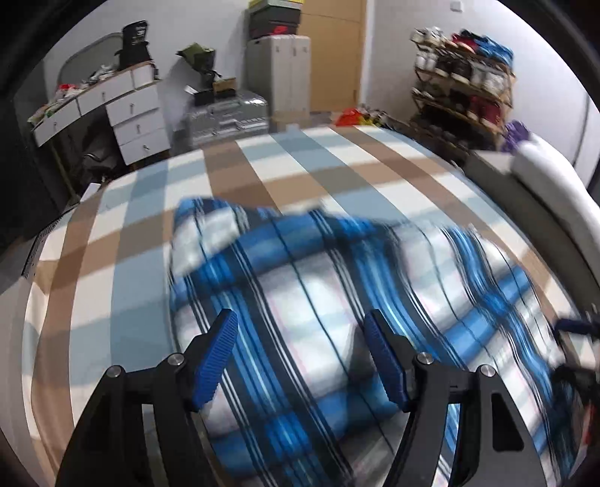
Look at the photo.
Give the 3D distance separating the spot at pixel column 193, row 108 and the spot at pixel column 485, row 141. (in metres) Round it.
Answer: approx. 1.69 meters
What's the z-distance of the spot at pixel column 207, row 193 from the camera? (in metres) Round it.
Answer: approx. 0.26 meters
Tell me how far it is between the spot at pixel column 142, row 218 and the spot at pixel column 402, row 363. (in metres) Round it.
Answer: approx. 0.29 meters
Is it the spot at pixel column 272, row 145 or the spot at pixel column 389, row 292 that's closer to the camera?
Answer: the spot at pixel column 389, row 292
Which one is closer to the lens, the spot at pixel column 485, row 141 or the spot at pixel column 142, row 218, in this image?
Answer: the spot at pixel column 142, row 218
How far back from the lens is the spot at pixel column 402, row 363? (in metres) Round it.
Answer: approx. 0.07 meters
